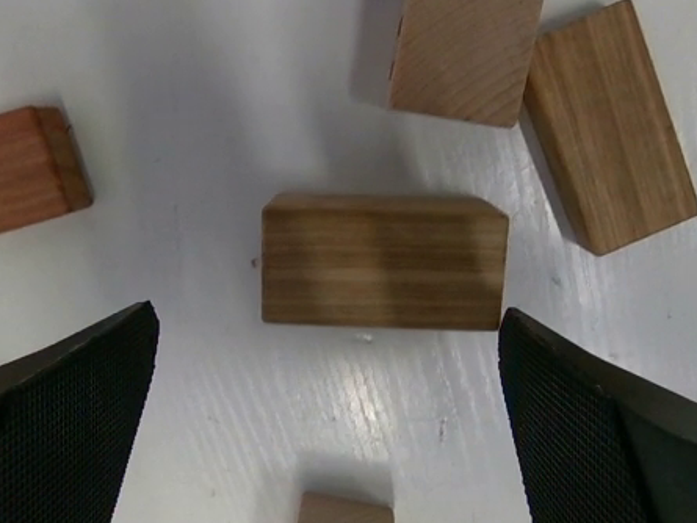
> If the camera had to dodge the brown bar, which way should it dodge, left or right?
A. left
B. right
A. left
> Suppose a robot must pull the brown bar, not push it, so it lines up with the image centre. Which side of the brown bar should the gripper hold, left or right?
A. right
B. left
B. left
